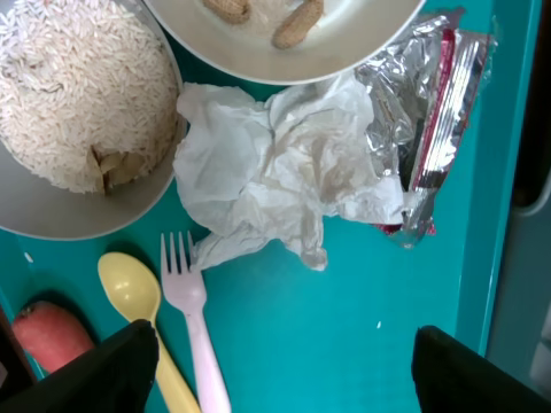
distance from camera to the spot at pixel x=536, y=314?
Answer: The spot at pixel x=536, y=314 appears at a camera distance of 0.207 m.
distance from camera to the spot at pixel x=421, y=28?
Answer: The spot at pixel x=421, y=28 appears at a camera distance of 0.149 m.
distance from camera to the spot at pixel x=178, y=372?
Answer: The spot at pixel x=178, y=372 appears at a camera distance of 0.265 m.
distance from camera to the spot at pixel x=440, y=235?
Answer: The spot at pixel x=440, y=235 appears at a camera distance of 0.232 m.
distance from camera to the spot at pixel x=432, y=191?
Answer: The spot at pixel x=432, y=191 appears at a camera distance of 0.173 m.
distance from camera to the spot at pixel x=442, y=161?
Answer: The spot at pixel x=442, y=161 appears at a camera distance of 0.160 m.
